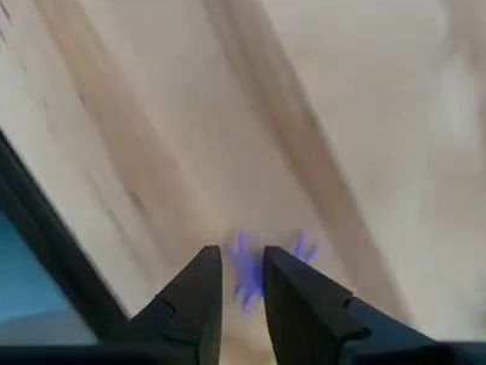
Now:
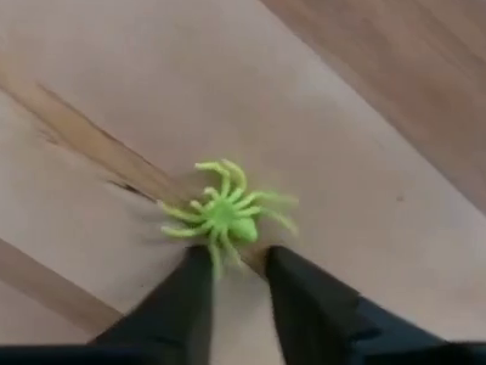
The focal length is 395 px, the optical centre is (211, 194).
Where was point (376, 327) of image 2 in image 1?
on the gripper
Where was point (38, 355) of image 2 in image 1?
on the gripper
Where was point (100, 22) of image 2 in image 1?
out of view
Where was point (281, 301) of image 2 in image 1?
on the gripper
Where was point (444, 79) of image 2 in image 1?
out of view
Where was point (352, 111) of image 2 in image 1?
out of view
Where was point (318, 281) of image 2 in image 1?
on the gripper
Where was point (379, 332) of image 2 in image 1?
on the gripper
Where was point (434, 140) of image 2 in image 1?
out of view
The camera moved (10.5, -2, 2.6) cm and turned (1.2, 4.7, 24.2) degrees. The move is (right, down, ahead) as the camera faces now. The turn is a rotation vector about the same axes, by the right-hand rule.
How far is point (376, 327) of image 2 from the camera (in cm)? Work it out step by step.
In image 1: it moves with the camera, so can't triangulate
Depth by eye ≈ 6.3 cm
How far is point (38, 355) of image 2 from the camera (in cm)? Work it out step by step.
In image 1: it moves with the camera, so can't triangulate
Depth by eye ≈ 3.4 cm
